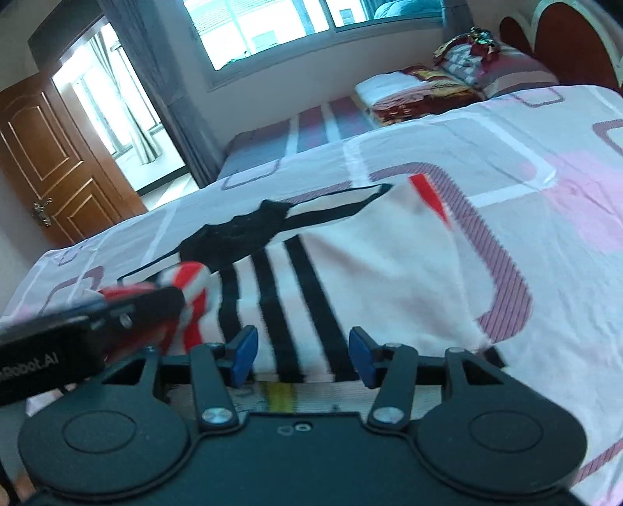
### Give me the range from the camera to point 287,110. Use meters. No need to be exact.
Roughly 1.66 m from the viewpoint.

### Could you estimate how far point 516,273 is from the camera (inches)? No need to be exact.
7 in, roughly.

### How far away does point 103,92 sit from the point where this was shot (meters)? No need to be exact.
Depth: 2.53 m.

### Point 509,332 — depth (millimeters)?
Close to 157 mm.

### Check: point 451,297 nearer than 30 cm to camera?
yes

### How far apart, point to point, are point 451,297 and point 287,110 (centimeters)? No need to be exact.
Looks like 180 cm.

